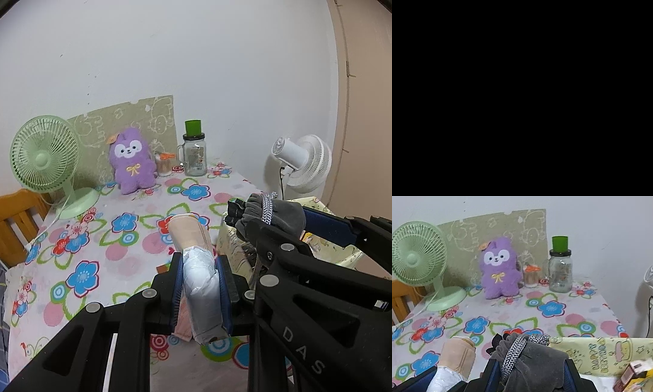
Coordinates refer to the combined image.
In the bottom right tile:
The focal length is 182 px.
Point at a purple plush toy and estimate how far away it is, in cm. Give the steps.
Position in the image: (500, 273)
Edges: (481, 270), (516, 265)
Size in the image = √((516 − 481)² + (270 − 265)²) = 35 px
Physical size ≈ 12.0 cm
Distance from the camera = focal length × physical size / size in the image = 182 × 12.0 / 35 = 62.4 cm
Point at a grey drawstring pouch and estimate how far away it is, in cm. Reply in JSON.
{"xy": [535, 379], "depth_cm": 11.0}
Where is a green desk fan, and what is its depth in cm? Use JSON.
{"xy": [420, 261], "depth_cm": 44.4}
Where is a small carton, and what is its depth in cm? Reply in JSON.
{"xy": [638, 376], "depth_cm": 21.8}
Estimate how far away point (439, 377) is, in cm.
11.9
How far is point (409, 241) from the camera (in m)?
0.405
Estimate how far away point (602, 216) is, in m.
0.584
